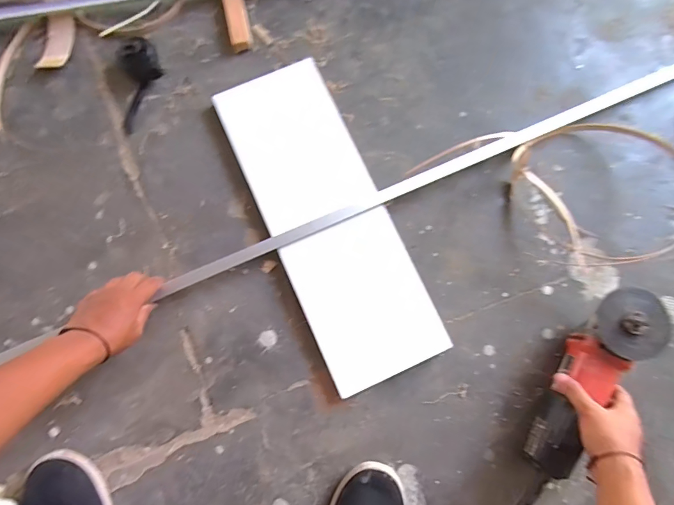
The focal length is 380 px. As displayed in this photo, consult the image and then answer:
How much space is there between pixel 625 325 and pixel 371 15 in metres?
0.614

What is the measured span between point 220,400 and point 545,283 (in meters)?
0.506

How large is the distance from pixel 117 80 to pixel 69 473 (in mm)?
583

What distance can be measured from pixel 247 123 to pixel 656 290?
0.677 meters

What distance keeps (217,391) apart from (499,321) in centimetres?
42.4

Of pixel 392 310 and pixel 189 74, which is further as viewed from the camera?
pixel 189 74

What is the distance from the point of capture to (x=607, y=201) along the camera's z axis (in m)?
0.606

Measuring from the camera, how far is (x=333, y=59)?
25.22 inches

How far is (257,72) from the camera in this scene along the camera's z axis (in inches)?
24.54

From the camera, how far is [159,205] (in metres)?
0.590

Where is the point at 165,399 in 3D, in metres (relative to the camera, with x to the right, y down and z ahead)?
(-0.244, 0.209, 0.539)

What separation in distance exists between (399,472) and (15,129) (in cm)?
78.7

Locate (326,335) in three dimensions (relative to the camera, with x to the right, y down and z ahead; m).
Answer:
(-0.015, 0.120, 0.546)

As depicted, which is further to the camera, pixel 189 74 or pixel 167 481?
pixel 189 74

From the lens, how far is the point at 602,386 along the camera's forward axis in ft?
1.620

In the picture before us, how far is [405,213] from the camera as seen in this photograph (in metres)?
0.584

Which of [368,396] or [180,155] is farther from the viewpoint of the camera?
[180,155]

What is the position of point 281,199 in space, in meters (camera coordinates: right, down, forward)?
(-0.085, -0.080, 0.578)

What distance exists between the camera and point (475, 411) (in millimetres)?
535

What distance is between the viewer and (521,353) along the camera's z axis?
21.88 inches

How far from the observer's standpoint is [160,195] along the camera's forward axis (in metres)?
0.594
